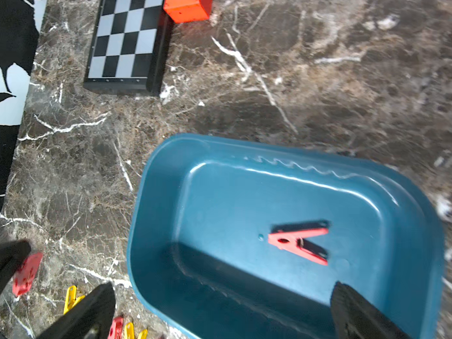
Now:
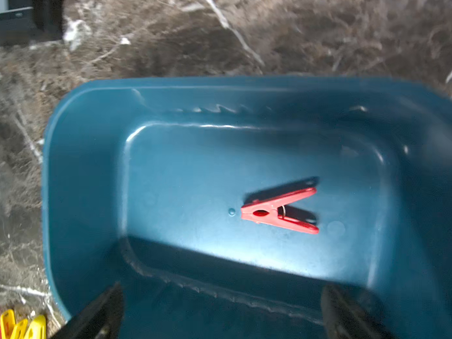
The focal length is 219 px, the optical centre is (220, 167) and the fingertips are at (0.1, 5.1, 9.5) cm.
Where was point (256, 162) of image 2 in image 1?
[284, 202]
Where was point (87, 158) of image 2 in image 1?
[165, 180]
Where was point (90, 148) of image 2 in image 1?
[168, 173]
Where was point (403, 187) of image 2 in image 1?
[395, 240]
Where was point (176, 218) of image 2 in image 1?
[217, 235]
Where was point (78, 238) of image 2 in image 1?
[147, 237]
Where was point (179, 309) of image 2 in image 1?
[209, 307]
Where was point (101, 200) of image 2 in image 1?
[166, 211]
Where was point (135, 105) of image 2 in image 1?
[204, 150]
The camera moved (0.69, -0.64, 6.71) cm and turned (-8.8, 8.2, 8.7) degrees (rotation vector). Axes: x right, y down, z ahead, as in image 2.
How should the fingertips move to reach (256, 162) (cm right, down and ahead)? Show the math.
In image 1: (284, 202)
Lens distortion: small
With the camera's turn undone = (284, 202) rotated by (8.8, -8.2, -8.7) degrees = (253, 160)
Disparity in x = 253 - 256 = -3 px, too small to triangulate
Depth by eye ≈ 17.2 cm
Right of the camera = (x - centre x) · depth / focal length = (256 - 220) · 17.2 / 219 = 2.8 cm
Down from the camera = (y - centre y) · depth / focal length = (162 - 167) · 17.2 / 219 = -0.4 cm
Offset = (right, down, depth) - fingertips = (2.8, -0.4, 17.2) - (0.1, 5.1, 9.5) = (2.7, -5.5, 7.7) cm
Between the fingers? no
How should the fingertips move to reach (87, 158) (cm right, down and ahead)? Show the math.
In image 1: (165, 180)
Lens distortion: small
With the camera's turn undone = (165, 180) rotated by (8.8, -8.2, -8.7) degrees = (130, 157)
Disparity in x = 130 - 87 = 43 px
Pixels from centre = 130 - 220 = -90 px
Depth = (focal length · move right - pixels from centre · move ahead) / disparity = (219 · 0.69 - (-90) · 6.71) / 43 = (151.11 - (-603.9)) / 43 = 755.01 / 43 = 17.6 cm
Right of the camera = (x - centre x) · depth / focal length = (87 - 220) · 17.6 / 219 = -10.7 cm
Down from the camera = (y - centre y) · depth / focal length = (158 - 167) · 17.6 / 219 = -0.7 cm
Offset = (right, down, depth) - fingertips = (-10.7, -0.7, 17.6) - (0.1, 5.1, 9.5) = (-10.8, -5.8, 8.1) cm
Between the fingers? no
